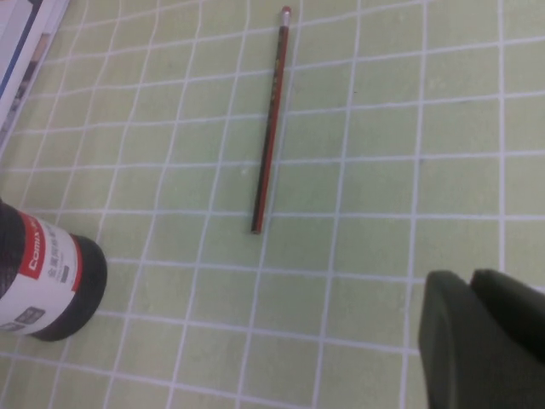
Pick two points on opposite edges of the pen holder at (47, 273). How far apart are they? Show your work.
Actual size: about 8.4 cm
Opposite edges: (53, 226), (53, 341)
Apparent size = 341 - 226 = 115 px
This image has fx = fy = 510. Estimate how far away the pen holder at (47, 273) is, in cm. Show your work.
Distance = focal length * actual size / apparent size = 510 * 8.4 / 115 = 37.3 cm
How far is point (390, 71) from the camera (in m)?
0.357
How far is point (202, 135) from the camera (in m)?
0.402
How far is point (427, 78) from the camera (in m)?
0.343
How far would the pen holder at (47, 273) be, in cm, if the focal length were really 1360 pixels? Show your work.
Distance = focal length * actual size / apparent size = 1360 * 8.4 / 115 = 99.3 cm
